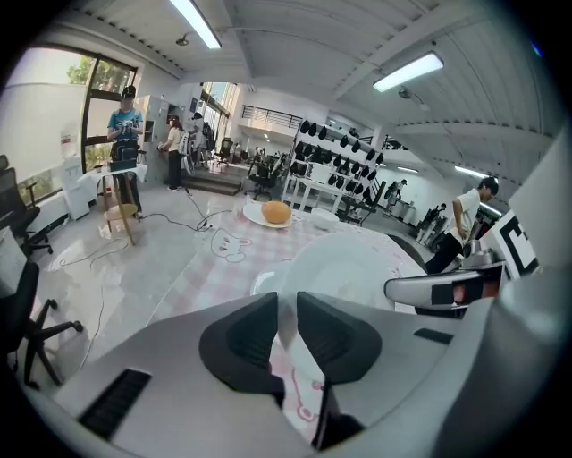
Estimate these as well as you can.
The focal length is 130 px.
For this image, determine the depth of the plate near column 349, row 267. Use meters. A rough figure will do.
Estimated at 0.13 m.
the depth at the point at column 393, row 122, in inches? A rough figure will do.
Estimated at 97 in.
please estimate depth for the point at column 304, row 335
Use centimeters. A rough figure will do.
8 cm, roughly.
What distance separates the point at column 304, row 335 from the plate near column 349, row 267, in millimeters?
approx 80 mm
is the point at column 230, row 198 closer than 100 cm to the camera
No
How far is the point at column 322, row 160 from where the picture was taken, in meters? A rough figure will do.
Approximately 2.61 m.
